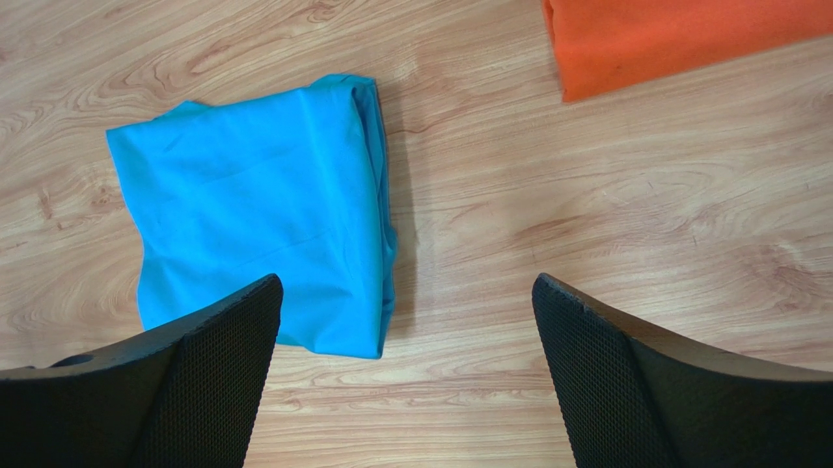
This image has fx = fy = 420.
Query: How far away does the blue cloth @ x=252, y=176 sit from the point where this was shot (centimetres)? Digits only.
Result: 32.6
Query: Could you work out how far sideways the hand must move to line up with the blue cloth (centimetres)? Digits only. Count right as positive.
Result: -12.3
